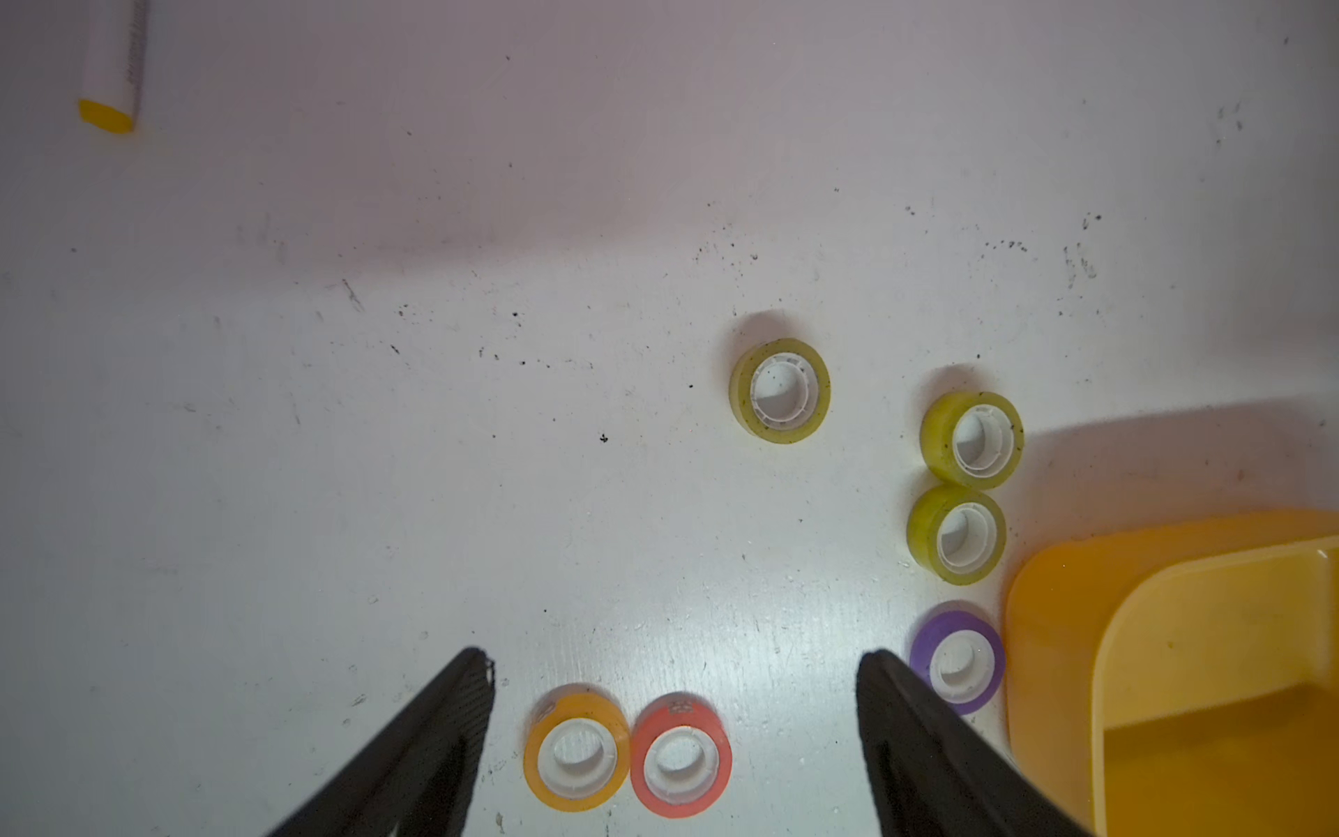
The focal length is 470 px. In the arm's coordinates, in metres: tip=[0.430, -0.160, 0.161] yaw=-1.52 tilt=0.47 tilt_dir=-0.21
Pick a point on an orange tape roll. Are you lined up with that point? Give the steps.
Orange tape roll: at (681, 745)
Where the gripper would land: (631, 512)
Error right in the image: about 0.026 m
Error up in the image: about -0.119 m
Image right, in the arm's axes = (cos(yaw), sin(yaw)) = (cos(-1.52), sin(-1.52)) = (0.051, -0.999)
Image up, in the arm's axes = (-sin(yaw), cos(yaw)) = (0.999, 0.051)
Move = error right * image right + error up * image up = 0.026 * (0.051, -0.999) + (-0.119) * (0.999, 0.051) = (-0.118, -0.032) m
Target = tip + move = (0.430, -0.160) + (-0.118, -0.032) = (0.312, -0.192) m
Distance to move = sqrt((-0.118)^2 + (-0.032)^2) = 0.122 m
Lined up (within 0.02 m)? 0.122 >= 0.02, so no
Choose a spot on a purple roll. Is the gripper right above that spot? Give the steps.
Purple roll: at (941, 629)
Where the gripper would land: (631, 512)
Error right in the image: about 0.171 m
Error up in the image: about -0.065 m
Image right, in the arm's axes = (cos(yaw), sin(yaw)) = (cos(-1.52), sin(-1.52)) = (0.051, -0.999)
Image up, in the arm's axes = (-sin(yaw), cos(yaw)) = (0.999, 0.051)
Move = error right * image right + error up * image up = 0.171 * (0.051, -0.999) + (-0.065) * (0.999, 0.051) = (-0.056, -0.174) m
Target = tip + move = (0.430, -0.160) + (-0.056, -0.174) = (0.374, -0.334) m
Distance to move = sqrt((-0.056)^2 + (-0.174)^2) = 0.183 m
Lined up (within 0.02 m)? 0.183 >= 0.02, so no
